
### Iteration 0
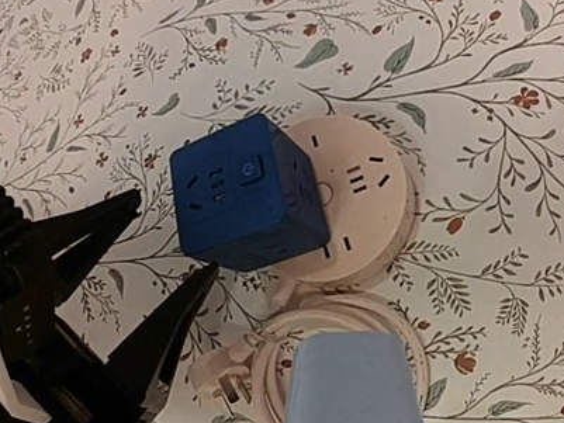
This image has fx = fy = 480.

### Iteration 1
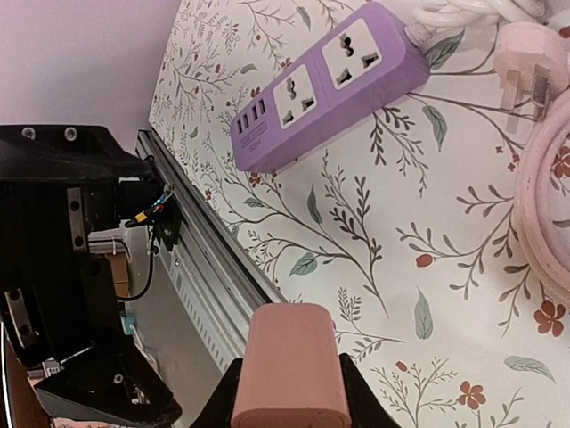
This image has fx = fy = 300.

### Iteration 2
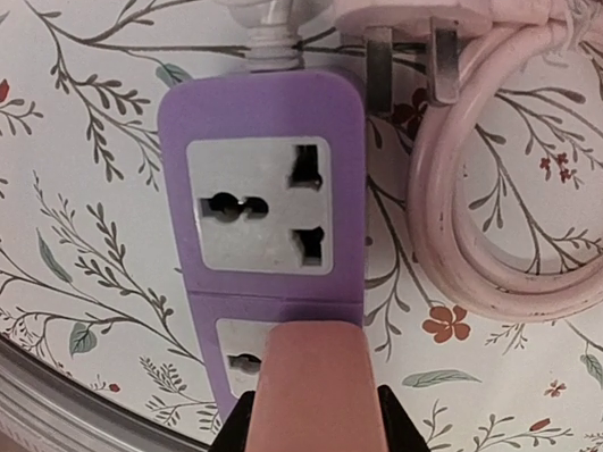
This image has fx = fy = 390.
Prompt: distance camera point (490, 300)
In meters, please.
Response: 0.111m

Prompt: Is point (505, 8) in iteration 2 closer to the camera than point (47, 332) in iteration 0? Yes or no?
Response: yes

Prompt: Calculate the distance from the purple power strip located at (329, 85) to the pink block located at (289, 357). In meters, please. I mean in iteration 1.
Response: 0.147m

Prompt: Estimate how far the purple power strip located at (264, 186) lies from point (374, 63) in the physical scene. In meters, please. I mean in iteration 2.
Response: 0.037m

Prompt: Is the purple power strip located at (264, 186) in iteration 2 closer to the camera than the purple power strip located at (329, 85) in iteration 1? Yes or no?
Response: yes

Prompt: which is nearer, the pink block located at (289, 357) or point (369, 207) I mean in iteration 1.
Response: the pink block located at (289, 357)

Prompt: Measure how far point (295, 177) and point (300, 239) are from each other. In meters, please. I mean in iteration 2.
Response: 0.015m

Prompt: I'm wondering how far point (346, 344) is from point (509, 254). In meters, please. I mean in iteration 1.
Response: 0.127m

